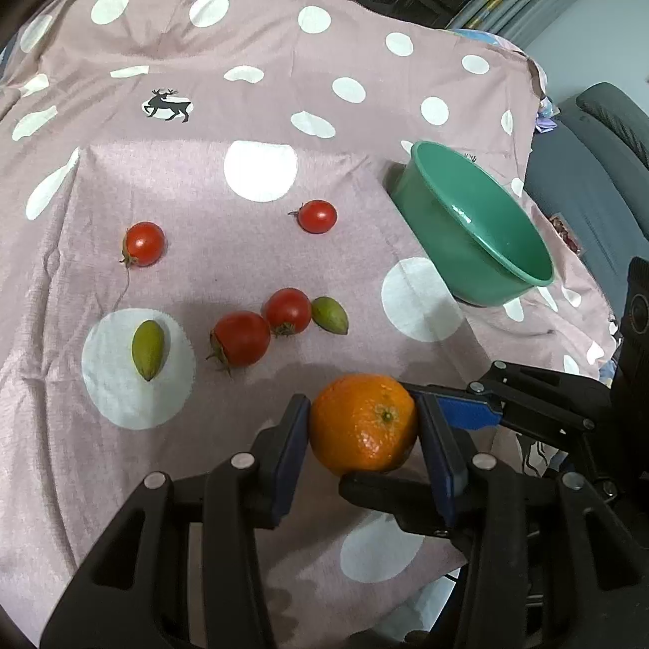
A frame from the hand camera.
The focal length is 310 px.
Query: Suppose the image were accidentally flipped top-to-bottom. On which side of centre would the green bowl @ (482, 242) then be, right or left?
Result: right
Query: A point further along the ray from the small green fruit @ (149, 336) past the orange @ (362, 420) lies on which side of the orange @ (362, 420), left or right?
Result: right
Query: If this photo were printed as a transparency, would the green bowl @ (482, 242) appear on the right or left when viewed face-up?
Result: right
